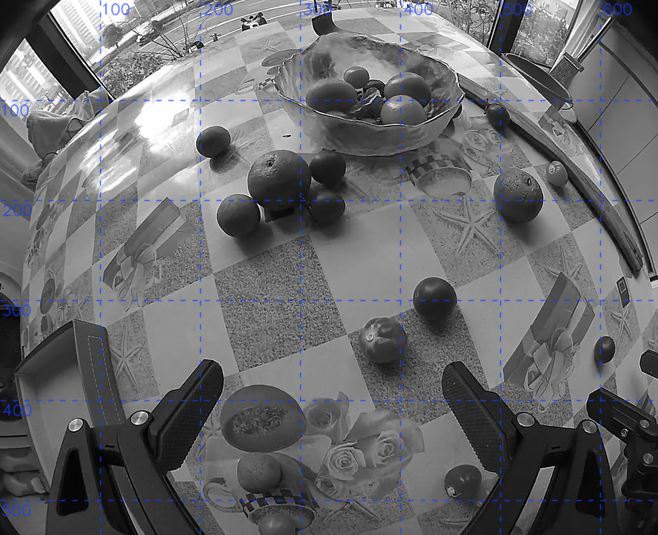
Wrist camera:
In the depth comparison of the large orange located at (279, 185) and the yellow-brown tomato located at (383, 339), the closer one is the yellow-brown tomato.
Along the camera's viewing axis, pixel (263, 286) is 15.1 cm out.
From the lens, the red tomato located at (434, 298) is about 12.3 cm away.
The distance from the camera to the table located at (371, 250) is 15.2 cm.
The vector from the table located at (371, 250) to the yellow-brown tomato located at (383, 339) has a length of 5.5 cm.
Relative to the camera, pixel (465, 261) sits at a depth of 14.5 cm.
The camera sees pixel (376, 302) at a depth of 14.3 cm.
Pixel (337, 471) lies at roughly 11.5 cm from the camera.
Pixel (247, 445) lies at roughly 12.3 cm from the camera.
